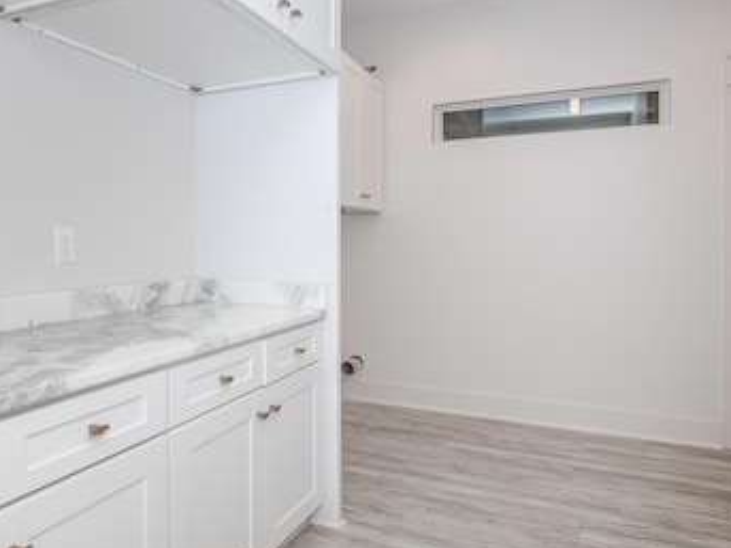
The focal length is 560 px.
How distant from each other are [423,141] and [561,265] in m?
1.15

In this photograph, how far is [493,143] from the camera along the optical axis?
359cm

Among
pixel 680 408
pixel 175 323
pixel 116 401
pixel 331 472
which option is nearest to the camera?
pixel 116 401

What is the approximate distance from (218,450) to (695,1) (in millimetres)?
3376

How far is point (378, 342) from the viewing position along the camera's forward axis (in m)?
3.87

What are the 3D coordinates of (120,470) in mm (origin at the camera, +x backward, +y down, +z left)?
(-1114, 410, 516)

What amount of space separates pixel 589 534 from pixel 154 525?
5.68ft

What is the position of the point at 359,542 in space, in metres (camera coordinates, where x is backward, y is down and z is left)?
(-2.08, 1.00, 0.04)

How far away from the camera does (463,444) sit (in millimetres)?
3161

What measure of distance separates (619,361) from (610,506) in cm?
111

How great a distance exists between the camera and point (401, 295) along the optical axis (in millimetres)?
3807

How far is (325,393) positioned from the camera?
84.6 inches

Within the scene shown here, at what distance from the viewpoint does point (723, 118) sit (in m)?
3.22

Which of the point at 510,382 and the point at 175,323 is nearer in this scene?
the point at 175,323

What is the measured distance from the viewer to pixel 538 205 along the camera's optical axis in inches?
139

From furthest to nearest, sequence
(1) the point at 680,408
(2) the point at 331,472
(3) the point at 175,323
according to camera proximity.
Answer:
(1) the point at 680,408
(2) the point at 331,472
(3) the point at 175,323

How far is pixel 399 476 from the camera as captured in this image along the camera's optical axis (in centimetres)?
270

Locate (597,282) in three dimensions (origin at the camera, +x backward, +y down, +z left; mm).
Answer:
(-3433, 53, -1314)

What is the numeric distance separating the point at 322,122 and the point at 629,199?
2050 mm

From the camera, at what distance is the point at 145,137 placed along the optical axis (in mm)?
2020

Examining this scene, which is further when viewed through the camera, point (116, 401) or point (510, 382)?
point (510, 382)

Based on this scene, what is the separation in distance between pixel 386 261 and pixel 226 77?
195cm
